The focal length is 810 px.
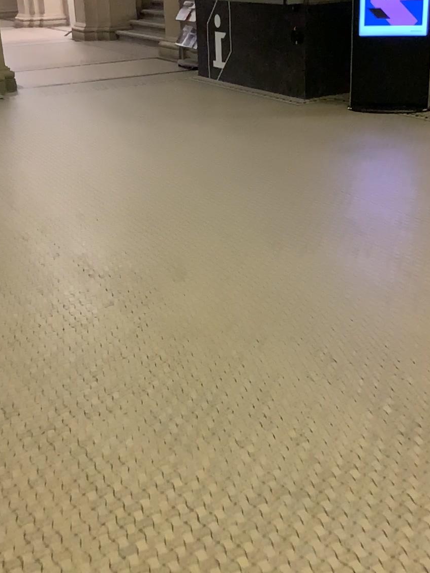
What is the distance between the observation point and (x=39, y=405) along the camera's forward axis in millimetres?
2836

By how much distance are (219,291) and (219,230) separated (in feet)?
2.83

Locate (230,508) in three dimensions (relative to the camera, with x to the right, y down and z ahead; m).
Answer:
(0.04, 0.62, 2.25)

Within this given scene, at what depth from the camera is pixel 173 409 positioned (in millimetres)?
2778

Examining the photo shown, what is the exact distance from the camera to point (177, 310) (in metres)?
3.52

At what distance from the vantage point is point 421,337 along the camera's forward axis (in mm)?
3181

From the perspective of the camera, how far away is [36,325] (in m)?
3.45

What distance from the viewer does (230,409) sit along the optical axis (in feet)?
9.04

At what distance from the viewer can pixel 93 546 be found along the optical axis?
213cm

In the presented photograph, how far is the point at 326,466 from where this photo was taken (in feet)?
7.91

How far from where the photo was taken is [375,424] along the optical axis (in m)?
2.61

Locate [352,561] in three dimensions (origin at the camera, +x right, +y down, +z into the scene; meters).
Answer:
(0.35, 0.69, 2.03)

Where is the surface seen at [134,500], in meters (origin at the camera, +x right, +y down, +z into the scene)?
(-0.23, 0.62, 2.31)
